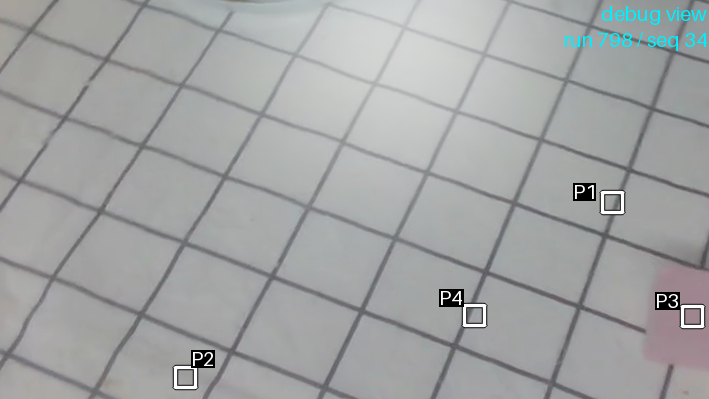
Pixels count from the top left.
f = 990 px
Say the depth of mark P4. That's 47.4 centimeters.
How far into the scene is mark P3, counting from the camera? Roughly 42.7 centimeters from the viewpoint.
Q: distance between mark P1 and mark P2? Straight line: 22.3 centimeters.
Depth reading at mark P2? 47.8 centimeters.
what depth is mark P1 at That's 49.2 centimeters.
